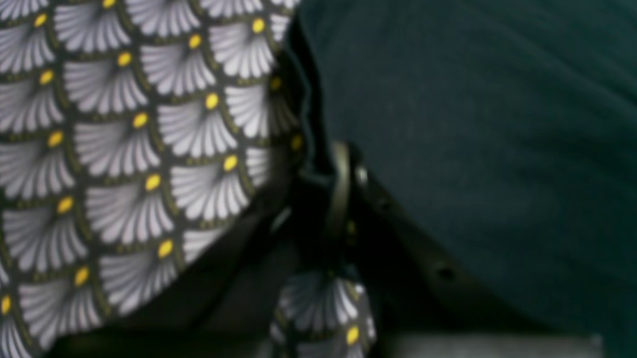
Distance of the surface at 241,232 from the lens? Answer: 0.075 m, roughly.
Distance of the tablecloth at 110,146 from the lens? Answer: 0.108 m, roughly.
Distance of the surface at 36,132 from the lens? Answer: 0.106 m, roughly.
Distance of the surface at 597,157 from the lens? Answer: 0.130 m, roughly.
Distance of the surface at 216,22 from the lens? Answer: 0.121 m, roughly.
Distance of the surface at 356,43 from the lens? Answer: 0.132 m, roughly.
